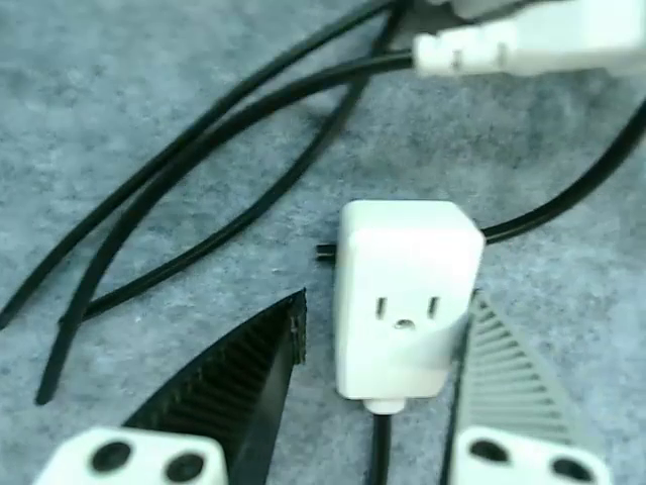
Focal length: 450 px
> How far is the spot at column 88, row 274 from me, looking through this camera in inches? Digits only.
4
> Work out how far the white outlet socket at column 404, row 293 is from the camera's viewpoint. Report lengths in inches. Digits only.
4
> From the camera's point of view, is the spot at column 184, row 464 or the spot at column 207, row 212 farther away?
spot at column 207, row 212
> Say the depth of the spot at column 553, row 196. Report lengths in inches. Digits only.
5
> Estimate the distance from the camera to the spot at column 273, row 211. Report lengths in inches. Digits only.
5
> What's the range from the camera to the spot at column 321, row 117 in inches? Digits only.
4
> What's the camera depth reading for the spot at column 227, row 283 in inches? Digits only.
5
